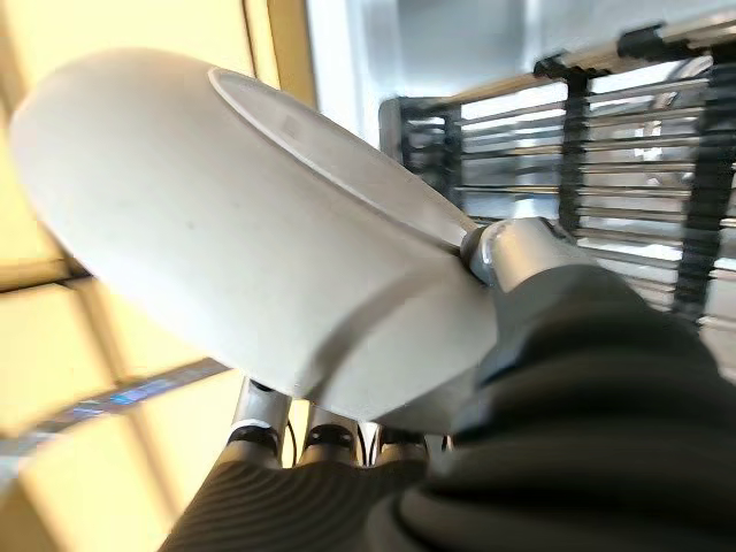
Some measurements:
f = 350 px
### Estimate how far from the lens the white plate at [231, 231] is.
~7.3 centimetres.

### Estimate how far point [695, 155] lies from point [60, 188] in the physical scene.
~31.4 centimetres.

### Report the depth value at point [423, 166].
~33.1 centimetres.

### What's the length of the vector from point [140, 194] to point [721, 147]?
~29.7 centimetres.

